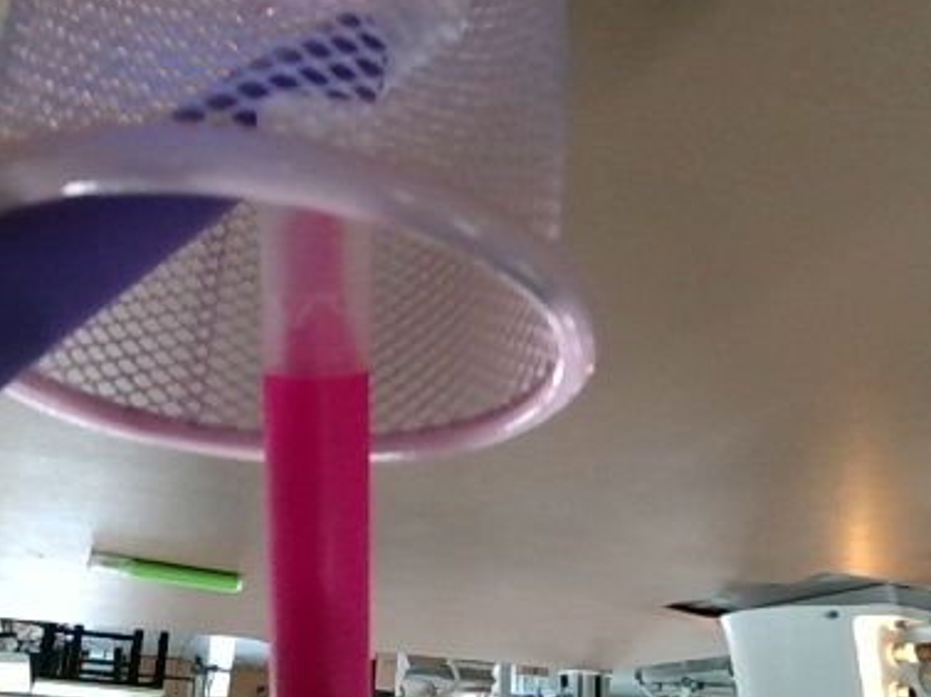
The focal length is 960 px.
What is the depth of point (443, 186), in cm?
9.4
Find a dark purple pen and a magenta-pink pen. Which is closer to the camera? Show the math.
Dark purple pen: at (77, 265), depth ≈ 10.3 cm
Magenta-pink pen: at (319, 614), depth ≈ 12.9 cm
Depths: 10.3 < 12.9
Closer to the camera: dark purple pen
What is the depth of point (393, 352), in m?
0.135
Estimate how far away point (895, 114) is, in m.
0.211
